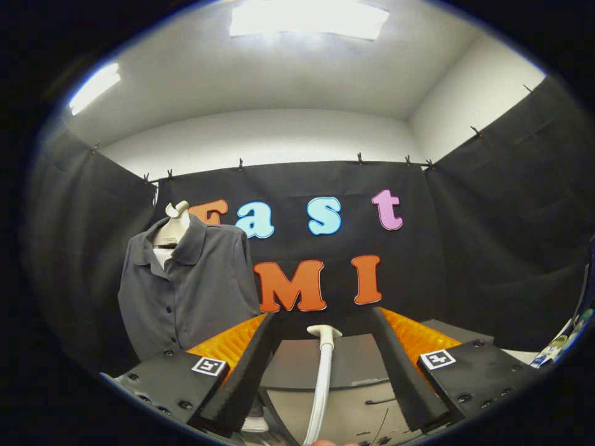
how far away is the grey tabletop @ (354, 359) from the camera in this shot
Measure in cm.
41.2 cm.
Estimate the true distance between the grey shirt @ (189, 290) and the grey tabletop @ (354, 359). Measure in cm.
47.0 cm.
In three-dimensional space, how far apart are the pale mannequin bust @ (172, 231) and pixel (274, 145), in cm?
168.6 cm.
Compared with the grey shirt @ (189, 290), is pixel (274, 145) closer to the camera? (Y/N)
N.
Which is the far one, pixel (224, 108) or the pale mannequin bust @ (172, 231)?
Pixel (224, 108).
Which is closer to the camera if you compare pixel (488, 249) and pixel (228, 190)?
Pixel (488, 249).
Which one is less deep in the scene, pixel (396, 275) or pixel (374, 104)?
Pixel (396, 275).
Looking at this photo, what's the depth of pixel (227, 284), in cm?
42.3 cm.
